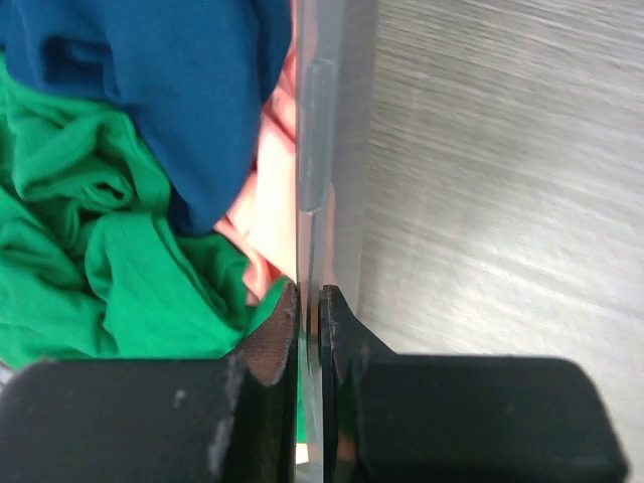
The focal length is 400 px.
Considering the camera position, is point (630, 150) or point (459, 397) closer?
point (459, 397)

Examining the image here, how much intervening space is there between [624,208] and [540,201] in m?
0.038

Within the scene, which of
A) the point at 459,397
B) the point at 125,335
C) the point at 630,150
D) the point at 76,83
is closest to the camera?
the point at 459,397

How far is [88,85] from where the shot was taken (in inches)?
8.41

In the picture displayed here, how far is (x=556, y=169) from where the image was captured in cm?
19.8

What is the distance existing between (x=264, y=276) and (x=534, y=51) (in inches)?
7.14

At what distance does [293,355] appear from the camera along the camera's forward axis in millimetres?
81

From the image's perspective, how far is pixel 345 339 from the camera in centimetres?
9.1

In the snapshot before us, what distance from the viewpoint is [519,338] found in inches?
9.10

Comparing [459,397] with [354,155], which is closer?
[459,397]

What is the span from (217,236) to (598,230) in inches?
8.18

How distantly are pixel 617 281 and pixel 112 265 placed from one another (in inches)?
10.86

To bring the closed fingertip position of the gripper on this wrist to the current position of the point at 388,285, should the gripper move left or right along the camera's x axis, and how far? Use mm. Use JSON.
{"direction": "right", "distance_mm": 44}

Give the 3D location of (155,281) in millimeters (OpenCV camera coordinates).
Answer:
(-95, 21, 222)

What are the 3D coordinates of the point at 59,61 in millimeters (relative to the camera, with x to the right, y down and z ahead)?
(-141, -97, 209)

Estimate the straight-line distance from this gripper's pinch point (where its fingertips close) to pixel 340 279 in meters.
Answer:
0.095

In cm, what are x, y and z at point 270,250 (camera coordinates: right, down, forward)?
(-3.0, 0.4, 22.1)

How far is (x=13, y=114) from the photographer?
0.218m

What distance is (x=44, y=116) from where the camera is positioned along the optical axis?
217 mm

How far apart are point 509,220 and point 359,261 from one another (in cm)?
8.8

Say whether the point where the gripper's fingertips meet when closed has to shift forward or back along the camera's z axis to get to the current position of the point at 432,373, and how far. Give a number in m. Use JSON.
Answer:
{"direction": "back", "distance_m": 0.116}

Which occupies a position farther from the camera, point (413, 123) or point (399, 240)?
point (399, 240)

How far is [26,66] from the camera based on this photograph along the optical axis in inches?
8.28

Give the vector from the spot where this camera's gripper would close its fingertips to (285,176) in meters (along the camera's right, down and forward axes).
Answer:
(-0.016, -0.053, 0.055)

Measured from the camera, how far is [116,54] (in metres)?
0.203

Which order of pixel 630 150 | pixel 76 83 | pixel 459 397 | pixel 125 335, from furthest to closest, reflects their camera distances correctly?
1. pixel 125 335
2. pixel 76 83
3. pixel 630 150
4. pixel 459 397

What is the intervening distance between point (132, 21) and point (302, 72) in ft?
0.292
